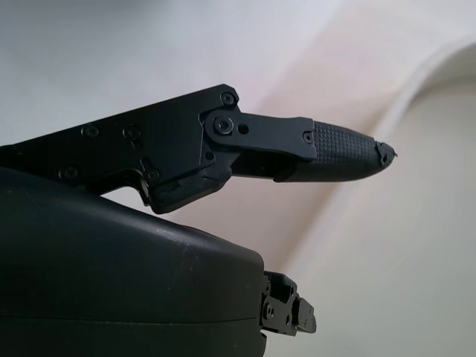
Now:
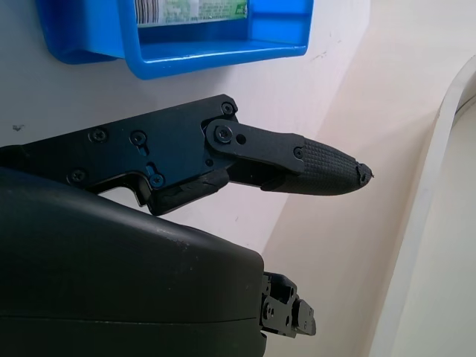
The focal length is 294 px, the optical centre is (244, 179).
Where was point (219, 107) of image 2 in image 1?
on the gripper
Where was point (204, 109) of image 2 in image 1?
on the gripper
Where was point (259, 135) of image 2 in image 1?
on the gripper
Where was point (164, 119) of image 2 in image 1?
on the gripper
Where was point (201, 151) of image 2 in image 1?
moved
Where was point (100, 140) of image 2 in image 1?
on the gripper
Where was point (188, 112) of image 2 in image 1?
on the gripper
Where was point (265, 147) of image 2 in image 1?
on the gripper
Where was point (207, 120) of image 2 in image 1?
on the gripper
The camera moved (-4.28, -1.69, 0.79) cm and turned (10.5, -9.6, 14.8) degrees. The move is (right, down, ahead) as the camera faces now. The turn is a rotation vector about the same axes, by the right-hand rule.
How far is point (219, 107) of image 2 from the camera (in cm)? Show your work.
In image 1: it moves with the camera, so can't triangulate
Depth: about 8.9 cm
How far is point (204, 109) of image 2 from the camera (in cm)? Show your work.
In image 1: it moves with the camera, so can't triangulate
Depth: about 8.7 cm
